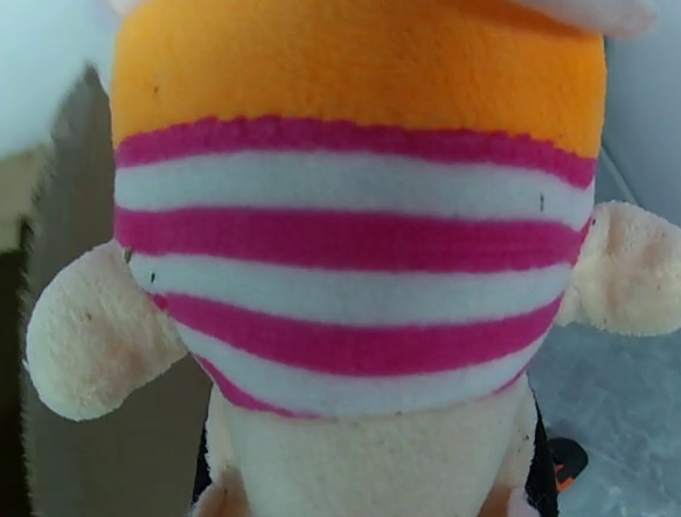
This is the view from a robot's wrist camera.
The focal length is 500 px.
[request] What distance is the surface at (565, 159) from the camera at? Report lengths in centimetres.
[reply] Approx. 5.7 centimetres
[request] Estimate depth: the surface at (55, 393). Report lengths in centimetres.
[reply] Approx. 6.1 centimetres
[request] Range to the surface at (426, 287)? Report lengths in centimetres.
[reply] Approx. 5.3 centimetres
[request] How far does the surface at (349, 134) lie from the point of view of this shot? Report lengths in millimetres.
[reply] Approx. 50 millimetres
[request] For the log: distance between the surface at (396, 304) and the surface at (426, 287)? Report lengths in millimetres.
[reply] Approx. 4 millimetres
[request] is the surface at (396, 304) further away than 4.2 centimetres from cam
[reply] Yes
